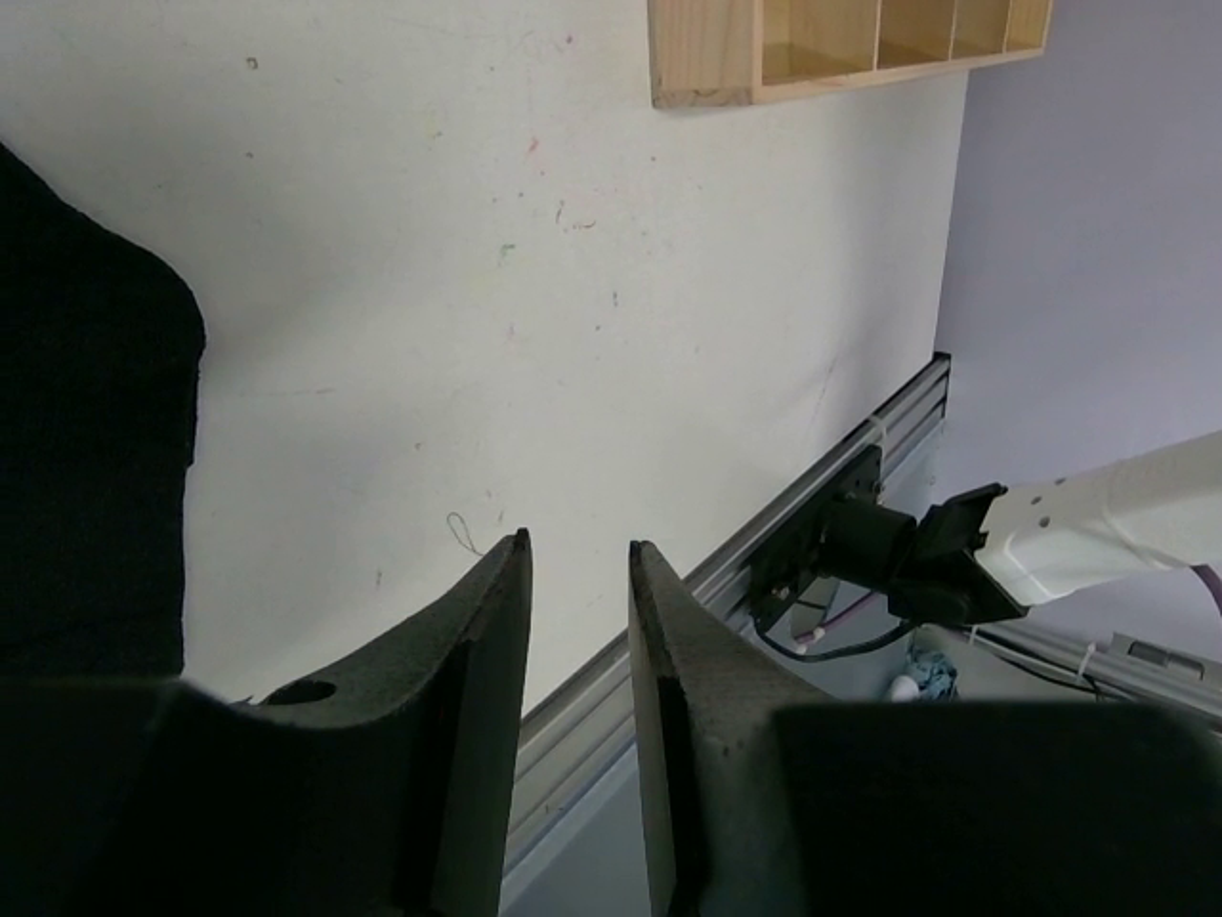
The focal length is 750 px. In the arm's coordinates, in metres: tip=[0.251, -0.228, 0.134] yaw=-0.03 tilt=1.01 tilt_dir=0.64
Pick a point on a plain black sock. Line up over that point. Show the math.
Plain black sock: at (77, 383)
Spot straight below the gripper: (269, 433)
Offset right in the image ≈ -0.049 m
Offset up in the image ≈ 0.026 m
Image right, in the arm's axes = (cos(yaw), sin(yaw)) = (cos(-0.03), sin(-0.03)) = (1.000, -0.030)
Image up, in the arm's axes = (-sin(yaw), cos(yaw)) = (0.030, 1.000)
Move = offset right × image right + offset up × image up = -0.049 × (1.000, -0.030) + 0.026 × (0.030, 1.000) = (-0.048, 0.027) m
Goal = tip + move = (0.251, -0.228) + (-0.048, 0.027) = (0.203, -0.201) m
Distance to move = √((-0.048)² + 0.027²) = 0.055 m
Lined up before the move (within 0.02 m)? 0.055 ≥ 0.02, so no
